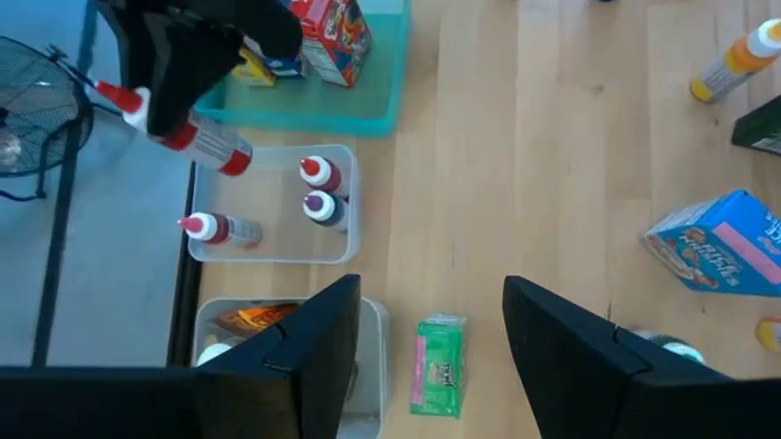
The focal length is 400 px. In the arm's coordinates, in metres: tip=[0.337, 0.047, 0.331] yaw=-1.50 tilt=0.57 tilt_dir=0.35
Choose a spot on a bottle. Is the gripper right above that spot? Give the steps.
Bottle: pixel (752, 54)
Spot straight below the gripper: (458, 299)
Error right in the picture ≈ 0.263 m
Error up in the picture ≈ 0.210 m
Picture right, in the arm's axes = (cos(yaw), sin(yaw)) = (cos(-1.50), sin(-1.50)) = (0.071, -0.997)
Picture up, in the arm's axes = (-sin(yaw), cos(yaw)) = (0.997, 0.071)
Move = error right · picture right + error up · picture up = 0.263 · (0.071, -0.997) + 0.210 · (0.997, 0.071) = (0.228, -0.247) m
New position = tip + move = (0.337, 0.047) + (0.228, -0.247) = (0.565, -0.200) m
Distance to move = √(0.228² + (-0.247)²) = 0.336 m
Lined up (within 0.02 m)? 0.336 ≥ 0.02, so no
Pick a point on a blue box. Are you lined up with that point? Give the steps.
Blue box: pixel (714, 242)
Spot straight below the gripper: (458, 299)
Error right in the picture ≈ 0.201 m
Error up in the picture ≈ 0.043 m
Picture right, in the arm's axes = (cos(yaw), sin(yaw)) = (cos(-1.50), sin(-1.50)) = (0.071, -0.997)
Picture up, in the arm's axes = (-sin(yaw), cos(yaw)) = (0.997, 0.071)
Move = error right · picture right + error up · picture up = 0.201 · (0.071, -0.997) + 0.043 · (0.997, 0.071) = (0.057, -0.197) m
New position = tip + move = (0.337, 0.047) + (0.057, -0.197) = (0.394, -0.150) m
Distance to move = √(0.057² + (-0.197)²) = 0.205 m
Lined up (within 0.02 m)? 0.205 ≥ 0.02, so no
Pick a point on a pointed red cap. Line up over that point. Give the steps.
Pointed red cap: pixel (128, 101)
Spot straight below the gripper: (458, 299)
Error right in the picture ≈ -0.205 m
Error up in the picture ≈ 0.126 m
Picture right, in the arm's axes = (cos(yaw), sin(yaw)) = (cos(-1.50), sin(-1.50)) = (0.071, -0.997)
Picture up, in the arm's axes = (-sin(yaw), cos(yaw)) = (0.997, 0.071)
Move = error right · picture right + error up · picture up = -0.205 · (0.071, -0.997) + 0.126 · (0.997, 0.071) = (0.111, 0.213) m
New position = tip + move = (0.337, 0.047) + (0.111, 0.213) = (0.448, 0.260) m
Distance to move = √(0.111² + 0.213²) = 0.240 m
Lined up before the move (within 0.02 m)? 0.240 ≥ 0.02, so no
